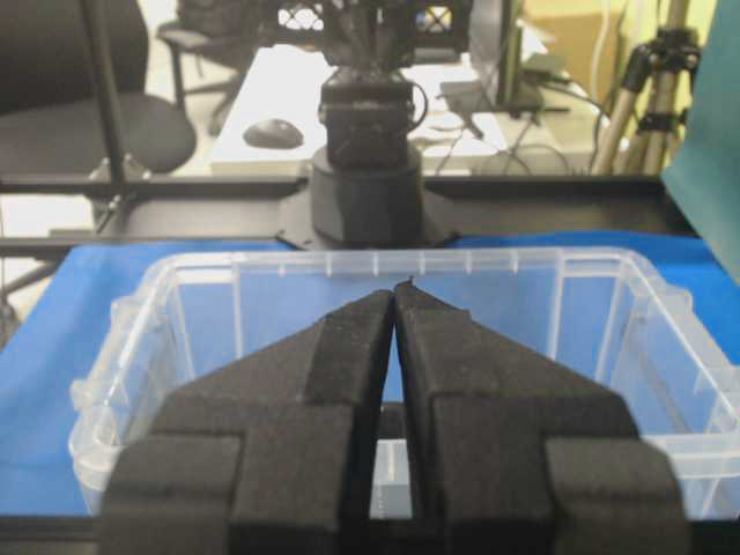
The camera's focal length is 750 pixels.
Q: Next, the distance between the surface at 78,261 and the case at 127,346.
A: I get 40.4 centimeters.
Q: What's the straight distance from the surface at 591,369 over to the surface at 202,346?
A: approx 27.6 centimeters
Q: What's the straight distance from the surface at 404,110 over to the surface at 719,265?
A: Around 36.1 centimeters.
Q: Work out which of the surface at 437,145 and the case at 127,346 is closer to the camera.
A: Should be the case at 127,346.
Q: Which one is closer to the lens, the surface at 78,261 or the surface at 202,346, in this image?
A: The surface at 202,346 is closest.
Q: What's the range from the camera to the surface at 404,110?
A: Maybe 69.1 centimeters.
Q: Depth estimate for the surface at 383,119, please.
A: It's 69.7 centimeters away.
